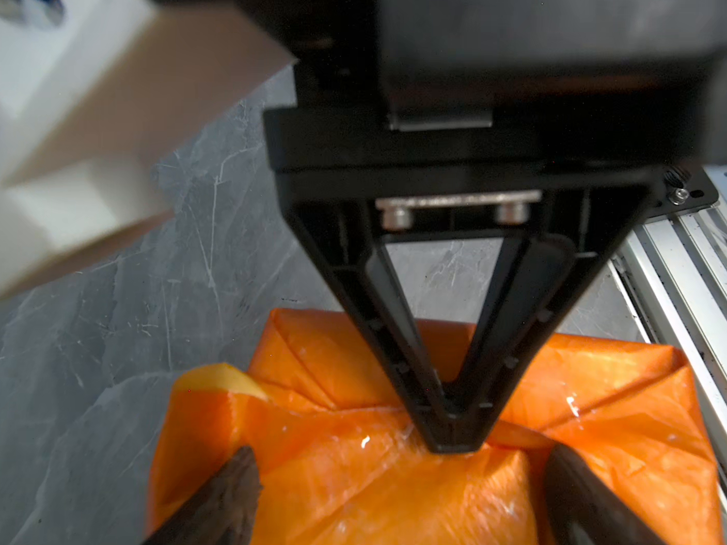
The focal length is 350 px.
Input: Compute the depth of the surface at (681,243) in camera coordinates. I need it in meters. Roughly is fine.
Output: The surface at (681,243) sits about 0.24 meters away.
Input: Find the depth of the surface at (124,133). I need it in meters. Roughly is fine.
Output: Estimated at 0.08 meters.
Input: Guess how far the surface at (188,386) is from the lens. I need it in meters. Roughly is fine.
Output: Its depth is about 0.09 meters.
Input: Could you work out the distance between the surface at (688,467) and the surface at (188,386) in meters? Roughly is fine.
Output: Roughly 0.13 meters.
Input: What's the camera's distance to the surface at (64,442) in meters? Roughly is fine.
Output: It's about 0.26 meters away.
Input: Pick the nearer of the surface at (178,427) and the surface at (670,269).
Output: The surface at (178,427), I think.
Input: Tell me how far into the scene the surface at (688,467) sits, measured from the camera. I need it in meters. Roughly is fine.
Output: I'd say 0.08 meters.
